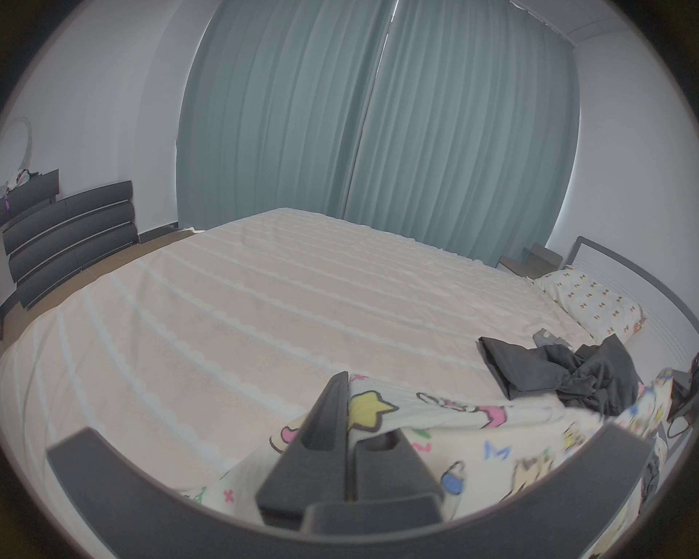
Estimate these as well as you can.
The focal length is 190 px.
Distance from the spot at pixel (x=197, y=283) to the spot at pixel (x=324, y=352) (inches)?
~11.0in

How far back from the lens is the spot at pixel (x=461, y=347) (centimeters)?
~30.5cm

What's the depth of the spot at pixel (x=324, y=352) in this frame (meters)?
~0.248m

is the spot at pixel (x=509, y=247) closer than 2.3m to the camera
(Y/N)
Y

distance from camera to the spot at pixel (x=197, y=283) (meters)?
~0.303m

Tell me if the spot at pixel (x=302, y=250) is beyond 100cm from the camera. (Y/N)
N

